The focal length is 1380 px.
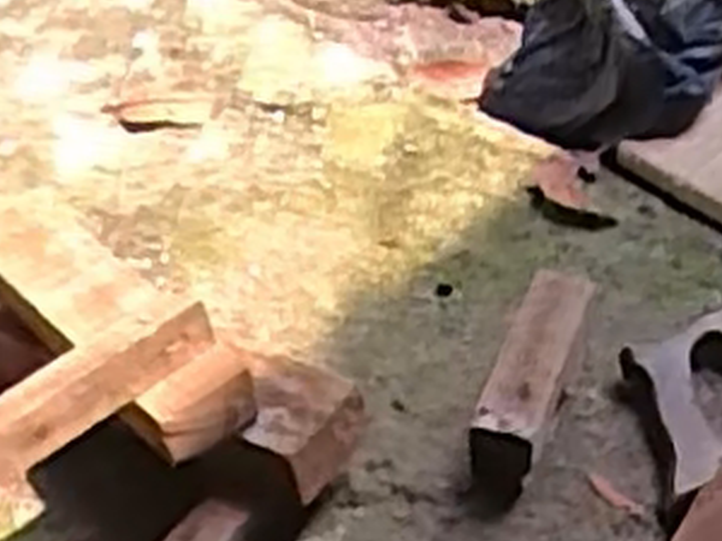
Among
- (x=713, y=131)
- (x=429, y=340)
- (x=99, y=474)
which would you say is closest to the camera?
(x=99, y=474)

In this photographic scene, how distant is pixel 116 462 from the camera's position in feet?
2.380

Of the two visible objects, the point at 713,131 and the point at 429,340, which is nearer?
the point at 429,340

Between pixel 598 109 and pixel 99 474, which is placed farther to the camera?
pixel 598 109

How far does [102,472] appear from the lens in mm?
729

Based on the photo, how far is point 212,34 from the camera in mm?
1066

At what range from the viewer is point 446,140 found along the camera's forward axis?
953mm

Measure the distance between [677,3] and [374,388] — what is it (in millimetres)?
356

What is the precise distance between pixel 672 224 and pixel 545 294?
6.85 inches

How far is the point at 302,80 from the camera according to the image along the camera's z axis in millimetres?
1011

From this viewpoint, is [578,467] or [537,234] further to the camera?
[537,234]

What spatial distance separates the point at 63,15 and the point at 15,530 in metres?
0.484

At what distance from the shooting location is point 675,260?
0.855 metres

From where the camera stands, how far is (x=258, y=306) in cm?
84.3

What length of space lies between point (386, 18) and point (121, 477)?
1.718 ft

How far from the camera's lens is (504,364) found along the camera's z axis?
72.9 centimetres

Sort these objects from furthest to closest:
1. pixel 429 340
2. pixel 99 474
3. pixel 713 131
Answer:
pixel 713 131, pixel 429 340, pixel 99 474

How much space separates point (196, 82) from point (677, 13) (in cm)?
34.7

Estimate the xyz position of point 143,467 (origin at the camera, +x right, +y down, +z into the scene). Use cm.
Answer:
(-11.1, 10.2, 72.3)

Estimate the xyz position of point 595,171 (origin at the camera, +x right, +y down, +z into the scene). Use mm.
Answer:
(161, -68, 938)

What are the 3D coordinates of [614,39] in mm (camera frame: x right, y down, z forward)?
(172, -157, 922)

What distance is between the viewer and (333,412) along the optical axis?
2.255 ft

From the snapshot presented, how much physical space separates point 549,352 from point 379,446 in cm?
10.6
